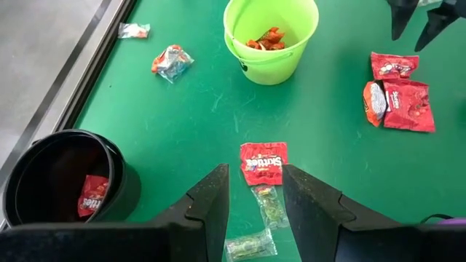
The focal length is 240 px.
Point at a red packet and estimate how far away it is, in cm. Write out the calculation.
Position in the image: (264, 156)
Edges: (263, 143), (263, 183)
Apparent size = 183 - 143 = 40 px
Real size ≈ 6.9 cm
Distance = focal length * real size / apparent size = 240 * 6.9 / 40 = 41.4 cm
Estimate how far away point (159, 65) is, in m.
0.474
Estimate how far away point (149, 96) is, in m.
0.473
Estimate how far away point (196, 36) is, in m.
0.516
